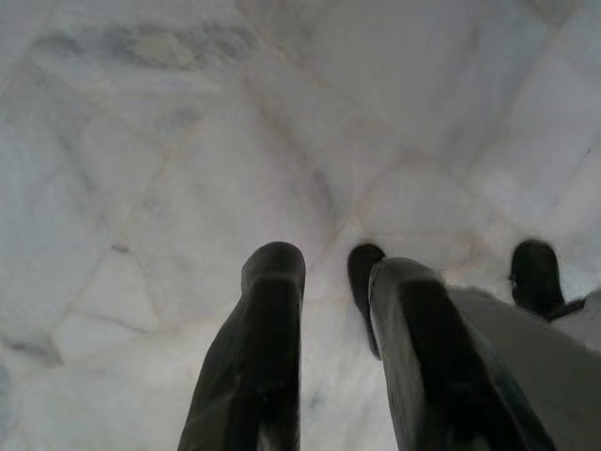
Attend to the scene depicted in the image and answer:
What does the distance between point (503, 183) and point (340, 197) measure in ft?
0.89

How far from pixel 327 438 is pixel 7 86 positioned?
2.713ft

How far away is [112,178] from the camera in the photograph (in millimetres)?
664

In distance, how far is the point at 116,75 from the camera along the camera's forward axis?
0.65m

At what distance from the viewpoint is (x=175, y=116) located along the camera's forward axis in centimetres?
65.2

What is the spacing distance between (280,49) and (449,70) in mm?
282

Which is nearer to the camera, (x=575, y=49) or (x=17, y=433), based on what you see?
(x=575, y=49)

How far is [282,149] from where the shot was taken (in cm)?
64.4

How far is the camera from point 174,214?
2.162 ft

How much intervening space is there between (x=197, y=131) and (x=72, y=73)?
24.3cm

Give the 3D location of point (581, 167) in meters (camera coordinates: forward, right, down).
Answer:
(0.622, 0.455, -0.091)

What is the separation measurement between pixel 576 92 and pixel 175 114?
0.66 meters

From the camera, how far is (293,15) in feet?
2.08

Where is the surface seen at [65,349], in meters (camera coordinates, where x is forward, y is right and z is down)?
(0.679, -0.428, 0.225)

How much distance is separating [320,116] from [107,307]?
499 mm

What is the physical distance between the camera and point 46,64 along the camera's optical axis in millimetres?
660

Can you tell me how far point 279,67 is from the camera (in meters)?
0.64

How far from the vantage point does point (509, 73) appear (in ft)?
2.04

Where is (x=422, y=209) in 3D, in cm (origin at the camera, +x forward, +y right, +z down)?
(63.4, 19.6, -2.2)

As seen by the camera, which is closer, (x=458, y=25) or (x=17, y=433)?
(x=458, y=25)
